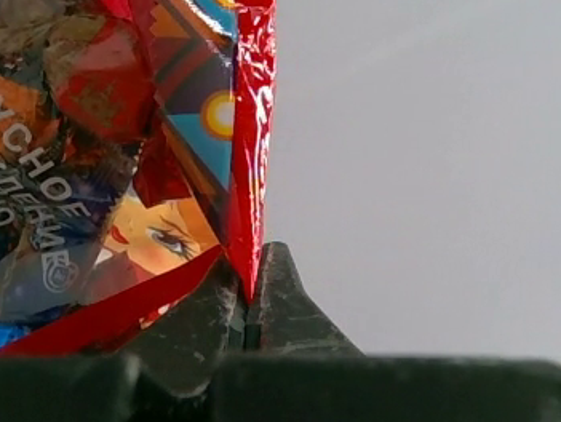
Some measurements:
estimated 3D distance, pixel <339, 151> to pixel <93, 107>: 19.8 in.
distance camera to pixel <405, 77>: 23.7 in.
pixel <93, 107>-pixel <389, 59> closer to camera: Pixel <93, 107>.
